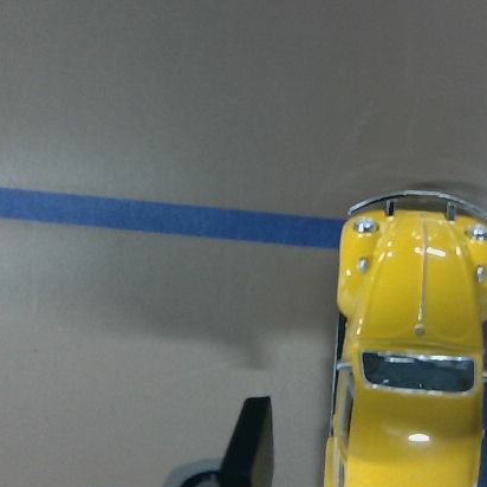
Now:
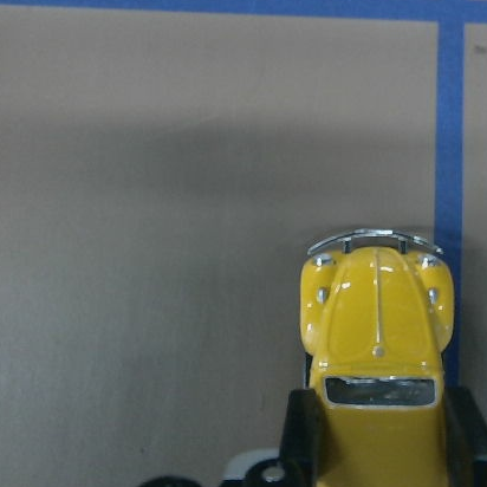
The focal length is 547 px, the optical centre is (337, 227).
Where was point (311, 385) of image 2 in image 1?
moved
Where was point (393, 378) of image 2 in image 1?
moved
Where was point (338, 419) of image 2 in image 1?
moved
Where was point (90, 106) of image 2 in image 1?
[106, 351]
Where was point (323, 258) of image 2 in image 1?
moved
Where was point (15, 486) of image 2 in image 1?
out of view
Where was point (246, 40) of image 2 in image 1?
[278, 283]
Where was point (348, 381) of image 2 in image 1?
moved
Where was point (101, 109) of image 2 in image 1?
[118, 354]
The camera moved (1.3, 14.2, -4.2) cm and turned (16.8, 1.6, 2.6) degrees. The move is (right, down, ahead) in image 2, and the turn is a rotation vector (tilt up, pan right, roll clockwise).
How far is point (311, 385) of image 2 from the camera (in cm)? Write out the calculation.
Same point in image 1: it moved, so can't triangulate
Depth by eye ≈ 15.2 cm
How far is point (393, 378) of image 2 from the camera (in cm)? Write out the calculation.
Same point in image 1: it moved, so can't triangulate
Depth by eye ≈ 14.8 cm
